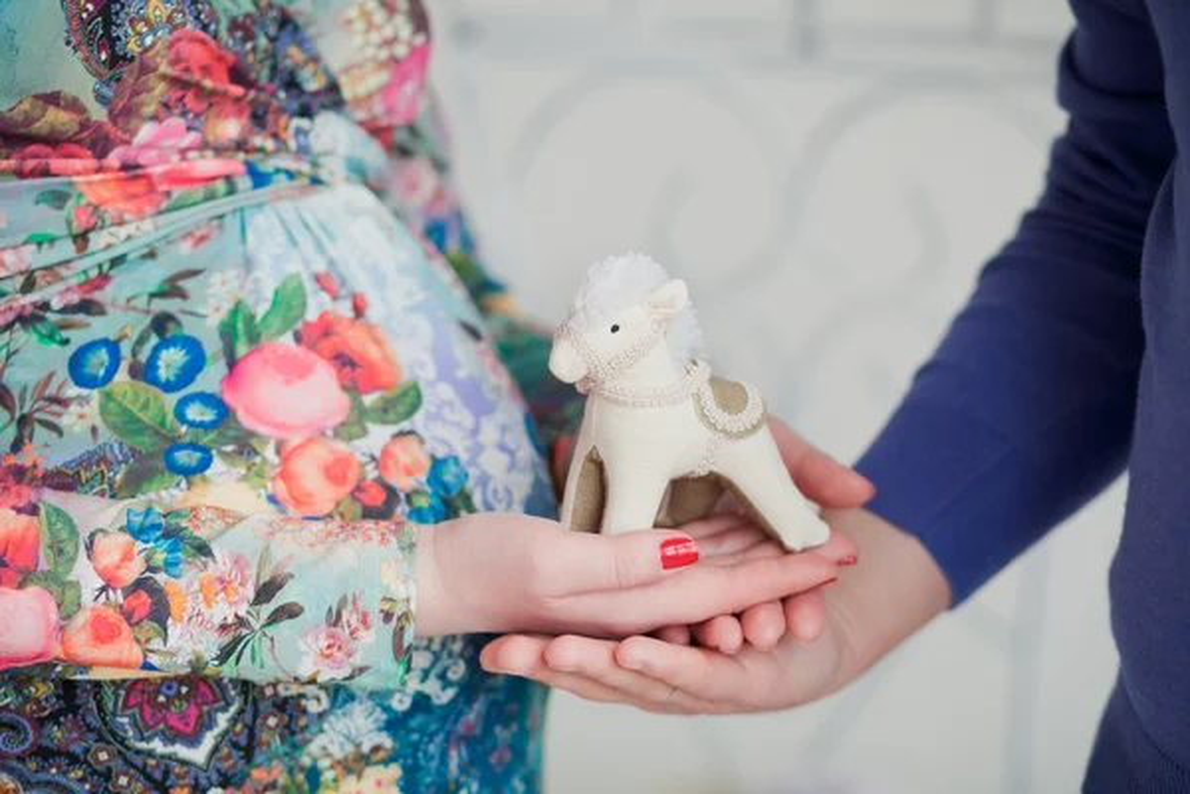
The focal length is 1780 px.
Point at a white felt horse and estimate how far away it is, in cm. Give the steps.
Location: (665, 417)
Endpoints: (582, 290), (788, 548)
Size in pixels = √((788 − 582)² + (548 − 290)²) = 330 px
Actual size ≈ 13.0 cm
Distance = focal length × actual size ÷ size in pixels = 1780 × 13.0 ÷ 330 = 70.1 cm
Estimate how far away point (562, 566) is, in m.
0.683
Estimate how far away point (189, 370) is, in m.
0.741
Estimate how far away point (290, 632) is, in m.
0.677
